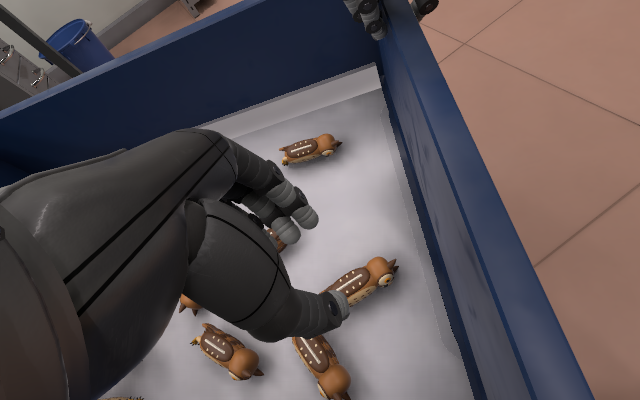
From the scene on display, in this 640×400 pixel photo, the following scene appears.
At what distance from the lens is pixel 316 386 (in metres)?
0.245

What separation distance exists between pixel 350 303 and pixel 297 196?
0.130 m

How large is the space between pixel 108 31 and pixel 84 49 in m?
0.472

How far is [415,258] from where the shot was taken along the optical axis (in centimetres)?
26.6

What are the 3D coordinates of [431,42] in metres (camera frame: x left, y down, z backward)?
(-0.376, -0.531, -1.041)

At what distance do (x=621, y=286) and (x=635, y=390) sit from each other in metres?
0.173

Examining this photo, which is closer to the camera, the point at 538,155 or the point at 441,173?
the point at 441,173

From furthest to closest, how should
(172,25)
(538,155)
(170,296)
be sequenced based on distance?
(172,25), (538,155), (170,296)

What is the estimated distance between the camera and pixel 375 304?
0.851 ft

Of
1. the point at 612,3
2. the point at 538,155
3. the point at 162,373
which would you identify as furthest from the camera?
the point at 612,3

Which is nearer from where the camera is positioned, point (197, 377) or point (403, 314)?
point (403, 314)

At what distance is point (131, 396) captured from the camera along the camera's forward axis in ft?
0.899

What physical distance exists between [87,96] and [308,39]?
0.270 metres

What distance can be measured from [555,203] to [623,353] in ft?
0.976

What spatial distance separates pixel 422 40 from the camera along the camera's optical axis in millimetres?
197

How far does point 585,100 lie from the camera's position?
30.35 inches

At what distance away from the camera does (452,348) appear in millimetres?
227

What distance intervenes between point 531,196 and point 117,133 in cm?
81.5

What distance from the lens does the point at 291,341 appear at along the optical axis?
26.8cm

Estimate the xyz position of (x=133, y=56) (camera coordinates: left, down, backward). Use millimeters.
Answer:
(201, -155, -333)

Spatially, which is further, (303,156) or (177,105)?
(177,105)

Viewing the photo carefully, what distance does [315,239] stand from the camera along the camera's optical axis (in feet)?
1.007

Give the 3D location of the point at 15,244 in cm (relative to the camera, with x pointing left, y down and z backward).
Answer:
(4.1, 0.6, -4.1)
